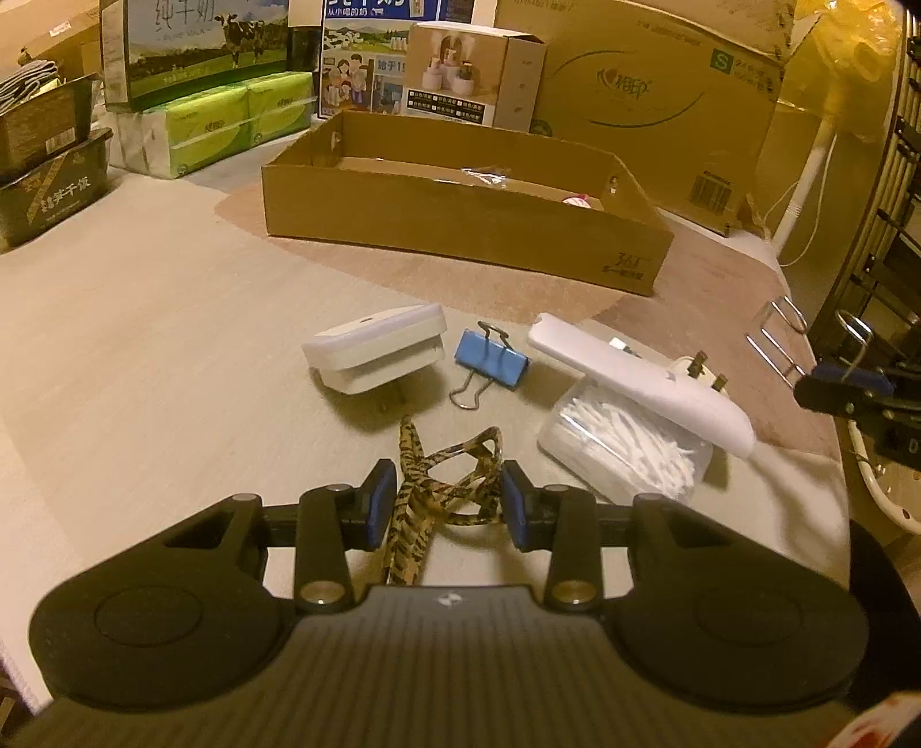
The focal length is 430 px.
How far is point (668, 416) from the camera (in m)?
0.200
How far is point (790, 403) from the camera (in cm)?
27.8
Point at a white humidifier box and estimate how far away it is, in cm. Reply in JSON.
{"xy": [356, 357], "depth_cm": 18.5}
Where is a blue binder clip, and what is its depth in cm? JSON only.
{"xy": [487, 357], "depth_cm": 24.9}
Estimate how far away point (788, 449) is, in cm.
24.2
